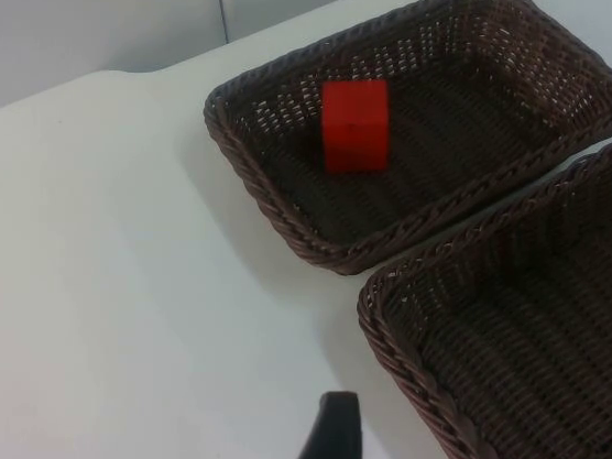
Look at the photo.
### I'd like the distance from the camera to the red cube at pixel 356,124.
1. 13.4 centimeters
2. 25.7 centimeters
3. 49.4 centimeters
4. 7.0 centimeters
3

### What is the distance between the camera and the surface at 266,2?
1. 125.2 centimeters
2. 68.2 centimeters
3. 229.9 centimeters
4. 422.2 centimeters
2

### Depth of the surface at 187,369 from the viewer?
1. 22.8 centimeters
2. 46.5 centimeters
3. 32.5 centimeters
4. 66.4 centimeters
2

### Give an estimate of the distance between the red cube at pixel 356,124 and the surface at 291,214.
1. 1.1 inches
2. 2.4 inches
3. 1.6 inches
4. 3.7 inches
4

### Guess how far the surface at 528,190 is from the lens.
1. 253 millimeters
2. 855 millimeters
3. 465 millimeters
3

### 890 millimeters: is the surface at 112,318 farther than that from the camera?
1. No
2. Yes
1

